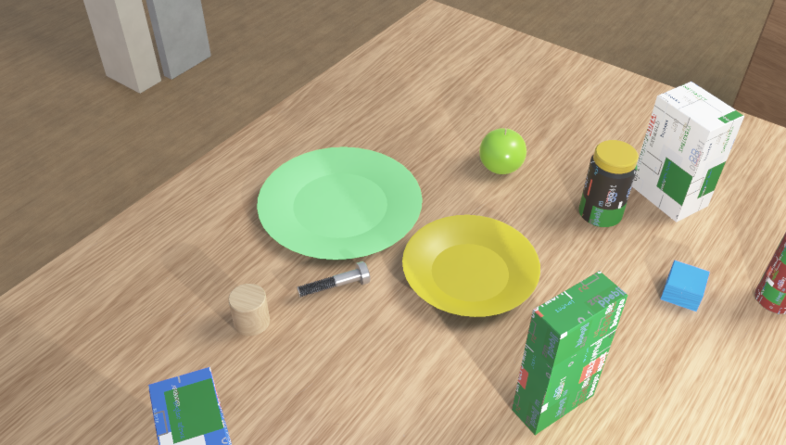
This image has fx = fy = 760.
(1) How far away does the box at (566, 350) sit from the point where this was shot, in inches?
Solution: 30
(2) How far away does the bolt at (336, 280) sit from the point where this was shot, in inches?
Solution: 39
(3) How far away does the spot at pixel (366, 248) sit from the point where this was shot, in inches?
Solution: 41
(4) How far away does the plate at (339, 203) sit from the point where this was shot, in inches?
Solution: 45
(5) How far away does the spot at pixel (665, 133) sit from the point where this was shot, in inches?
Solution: 42
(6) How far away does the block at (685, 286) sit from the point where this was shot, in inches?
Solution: 39
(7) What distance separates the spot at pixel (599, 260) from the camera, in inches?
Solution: 42
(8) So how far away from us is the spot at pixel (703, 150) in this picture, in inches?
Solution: 40
